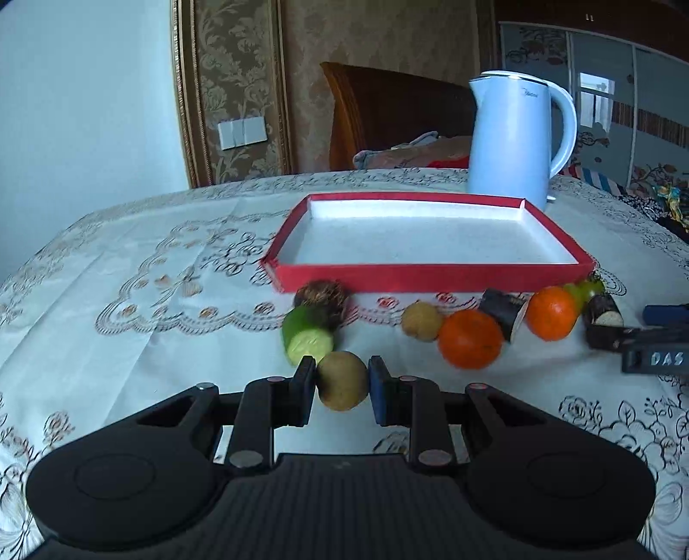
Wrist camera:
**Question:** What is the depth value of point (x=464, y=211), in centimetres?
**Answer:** It's roughly 42 cm from the lens.

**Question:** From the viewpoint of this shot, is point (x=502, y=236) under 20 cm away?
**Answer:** No.

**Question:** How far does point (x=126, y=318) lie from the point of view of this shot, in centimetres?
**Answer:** The camera is 27 cm from point (x=126, y=318).

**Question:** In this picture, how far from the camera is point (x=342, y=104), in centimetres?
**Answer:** Roughly 115 cm.

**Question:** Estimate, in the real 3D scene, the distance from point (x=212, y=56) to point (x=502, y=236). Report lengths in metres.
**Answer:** The distance is about 0.96 m.

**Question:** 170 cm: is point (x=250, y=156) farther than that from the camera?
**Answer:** No.

